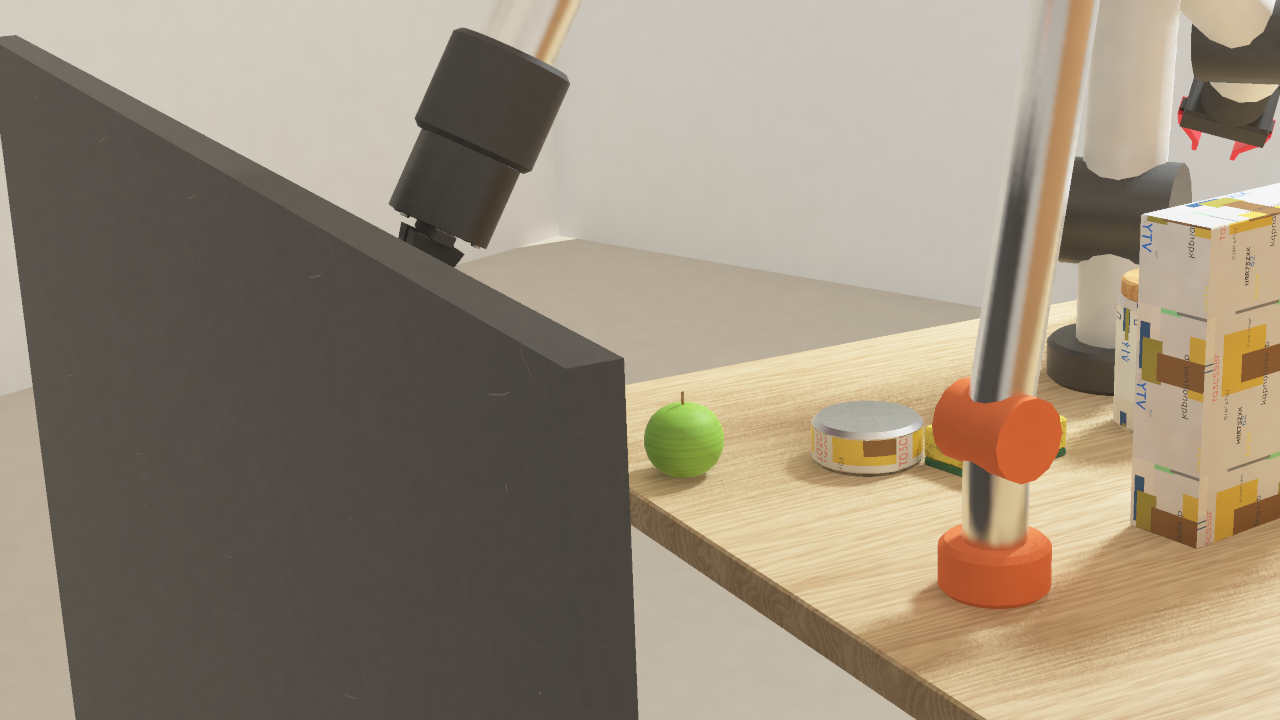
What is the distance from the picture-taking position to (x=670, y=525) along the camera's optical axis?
4.769ft

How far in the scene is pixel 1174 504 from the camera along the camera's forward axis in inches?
53.73

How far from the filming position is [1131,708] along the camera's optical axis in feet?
3.737

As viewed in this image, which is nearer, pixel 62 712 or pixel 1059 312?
pixel 1059 312

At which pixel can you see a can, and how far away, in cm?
(867, 438), 150.1 cm

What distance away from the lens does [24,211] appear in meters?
1.436

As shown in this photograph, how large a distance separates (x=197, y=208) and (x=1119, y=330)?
828 mm

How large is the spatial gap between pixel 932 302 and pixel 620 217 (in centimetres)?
116.8

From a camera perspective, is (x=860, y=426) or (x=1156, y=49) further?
(x=1156, y=49)

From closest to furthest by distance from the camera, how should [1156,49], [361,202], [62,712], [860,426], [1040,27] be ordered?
[1040,27], [860,426], [1156,49], [62,712], [361,202]

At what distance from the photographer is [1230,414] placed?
134.6cm

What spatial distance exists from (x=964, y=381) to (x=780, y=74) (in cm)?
453.0

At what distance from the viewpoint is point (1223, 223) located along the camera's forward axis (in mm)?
1305

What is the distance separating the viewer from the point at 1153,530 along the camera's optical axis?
1385 millimetres

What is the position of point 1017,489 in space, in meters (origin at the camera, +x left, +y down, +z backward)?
(-0.237, 0.081, -1.267)

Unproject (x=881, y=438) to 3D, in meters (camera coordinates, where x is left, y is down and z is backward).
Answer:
(-0.179, 0.058, -1.501)

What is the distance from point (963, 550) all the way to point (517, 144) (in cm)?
44.8

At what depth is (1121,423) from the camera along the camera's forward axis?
158.6 cm
